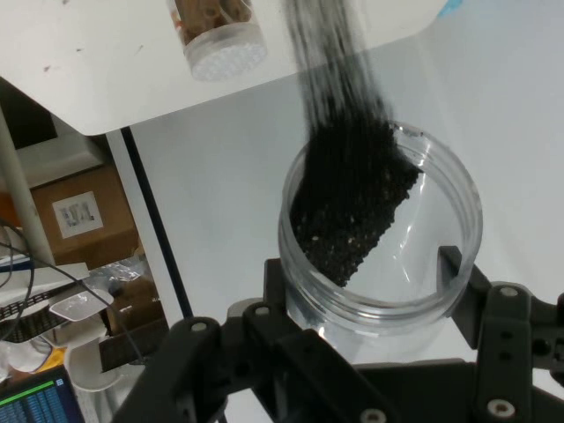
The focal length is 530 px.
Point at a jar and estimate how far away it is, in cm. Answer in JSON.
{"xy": [220, 34], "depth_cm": 39.5}
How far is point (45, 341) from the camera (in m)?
2.226
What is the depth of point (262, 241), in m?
1.192
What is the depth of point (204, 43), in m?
0.396
